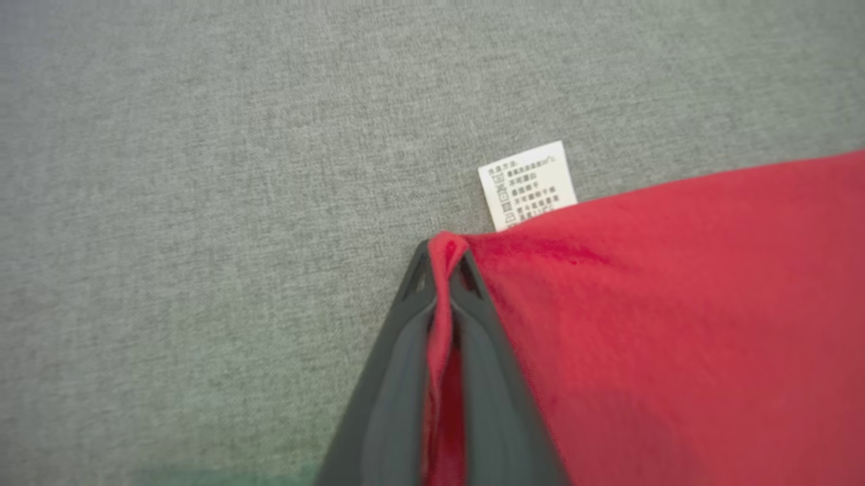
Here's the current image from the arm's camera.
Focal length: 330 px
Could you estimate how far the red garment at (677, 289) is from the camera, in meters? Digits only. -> 0.090
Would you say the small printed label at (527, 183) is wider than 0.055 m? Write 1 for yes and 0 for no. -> 0
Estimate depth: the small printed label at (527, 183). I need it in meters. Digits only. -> 0.098
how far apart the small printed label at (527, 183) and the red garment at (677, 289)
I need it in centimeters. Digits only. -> 5.1
